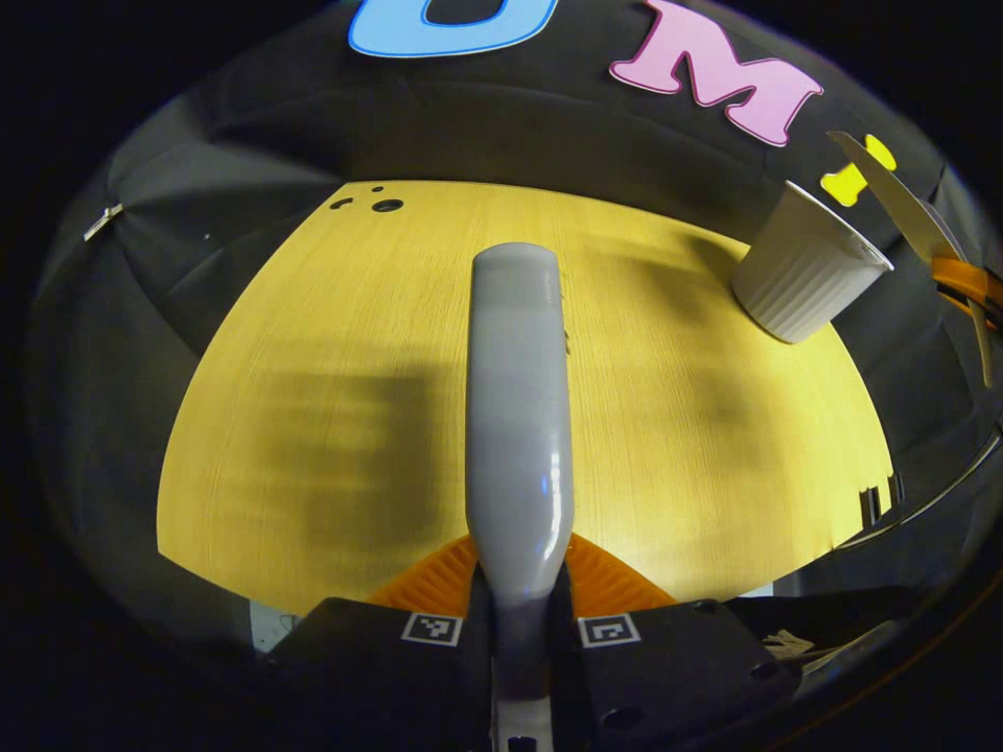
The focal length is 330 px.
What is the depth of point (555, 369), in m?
0.120
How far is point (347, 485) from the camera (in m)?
0.224
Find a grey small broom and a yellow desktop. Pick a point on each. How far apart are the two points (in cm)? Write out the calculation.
Grey small broom: at (516, 418), depth ~ 11.1 cm
Yellow desktop: at (326, 439), depth ~ 23.9 cm
Difference in the image plane ~ 16.6 cm
Depth difference = 23.9 - 11.1 = 12.8 cm
Total distance = sqrt(difference in the image plane**2 + depth difference**2) = sqrt(16.6**2 + 12.8**2) = 21.0 cm
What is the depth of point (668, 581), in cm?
22.1
